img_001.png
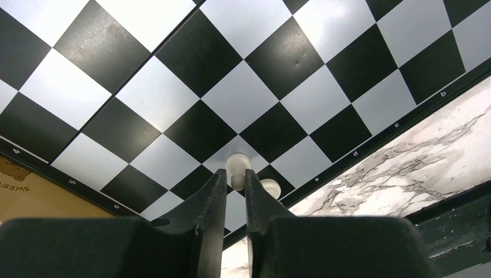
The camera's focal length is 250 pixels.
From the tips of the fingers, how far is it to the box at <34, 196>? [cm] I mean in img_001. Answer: 11.8 centimeters
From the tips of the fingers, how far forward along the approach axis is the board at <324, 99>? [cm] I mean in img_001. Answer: 3.1 centimeters
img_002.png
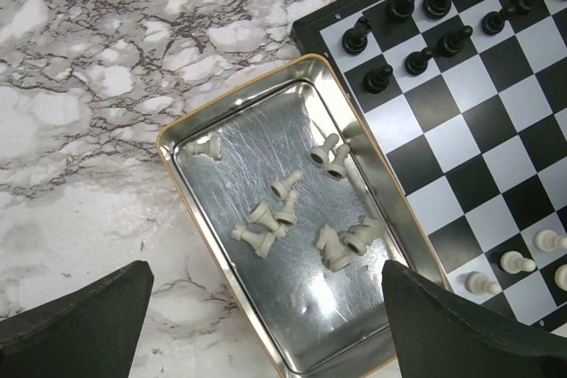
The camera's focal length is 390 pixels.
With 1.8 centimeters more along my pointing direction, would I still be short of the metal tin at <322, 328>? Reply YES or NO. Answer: YES
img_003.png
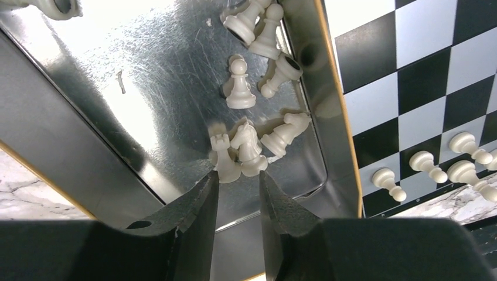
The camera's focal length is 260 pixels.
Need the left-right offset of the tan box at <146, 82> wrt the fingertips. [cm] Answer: Left: 4.5 centimeters
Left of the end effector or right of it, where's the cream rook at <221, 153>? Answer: Left
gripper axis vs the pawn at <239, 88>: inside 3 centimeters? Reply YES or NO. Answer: NO
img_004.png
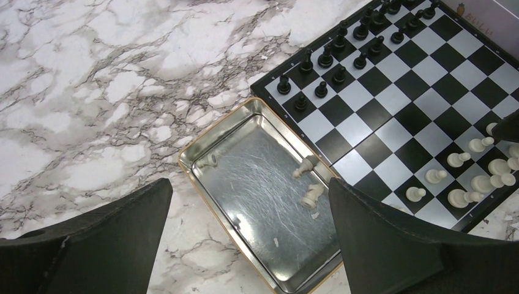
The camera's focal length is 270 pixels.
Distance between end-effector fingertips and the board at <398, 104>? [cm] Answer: 25.1 centimeters
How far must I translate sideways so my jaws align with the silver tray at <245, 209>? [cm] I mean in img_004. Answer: Left: 1.2 centimeters
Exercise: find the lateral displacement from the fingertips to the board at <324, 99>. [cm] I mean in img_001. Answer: Right: 5.2 centimeters
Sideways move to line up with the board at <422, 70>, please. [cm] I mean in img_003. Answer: Right: 10.4 centimeters
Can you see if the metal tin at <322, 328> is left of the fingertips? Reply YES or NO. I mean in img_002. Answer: NO
